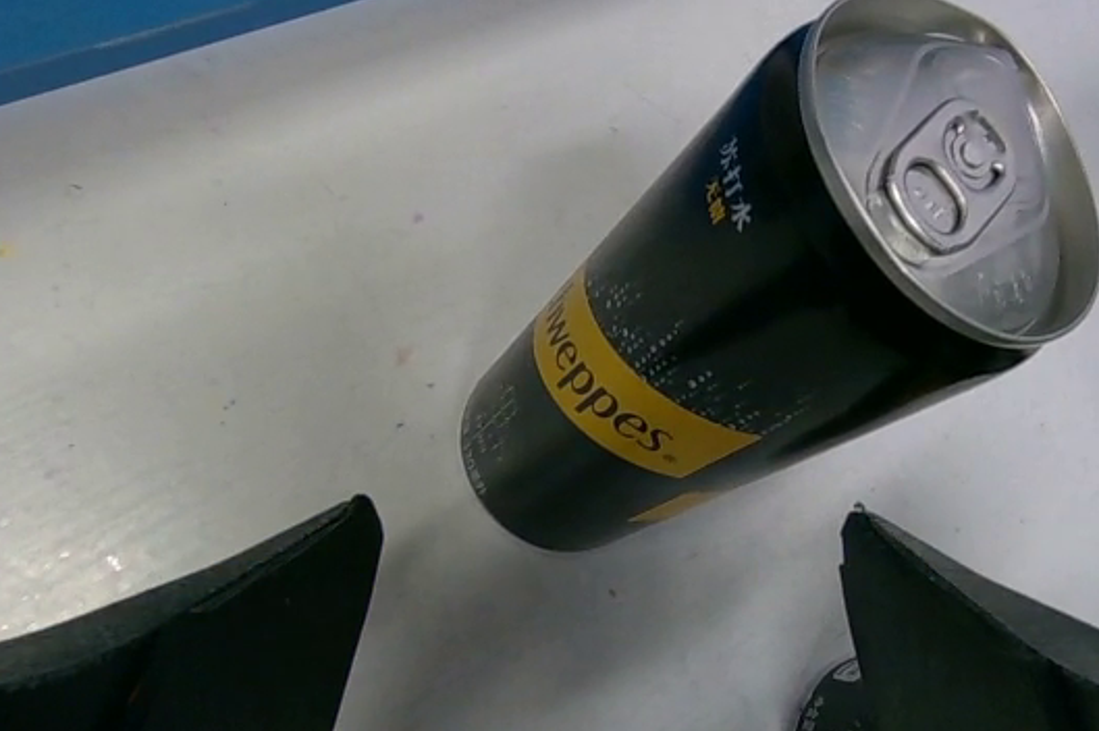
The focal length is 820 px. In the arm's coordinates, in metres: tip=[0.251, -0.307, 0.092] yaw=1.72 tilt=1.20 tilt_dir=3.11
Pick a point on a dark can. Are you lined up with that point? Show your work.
Dark can: at (871, 237)
Spot straight below the gripper: (498, 566)
Offset right in the image ≈ 0.004 m
Offset up in the image ≈ 0.024 m
Image right, in the arm's axes = (cos(yaw), sin(yaw)) = (cos(1.72), sin(1.72)) = (-0.149, 0.989)
Image up, in the arm's axes = (-sin(yaw), cos(yaw)) = (-0.989, -0.149)
Move = offset right * image right + offset up * image up = 0.004 * (-0.149, 0.989) + 0.024 * (-0.989, -0.149) = (-0.024, 0.000) m
New position = tip + move = (0.251, -0.307) + (-0.024, 0.000) = (0.227, -0.307) m
Distance to move = sqrt((-0.024)^2 + 0.000^2) = 0.024 m
Lined up (within 0.02 m)? 0.024 >= 0.02, so no
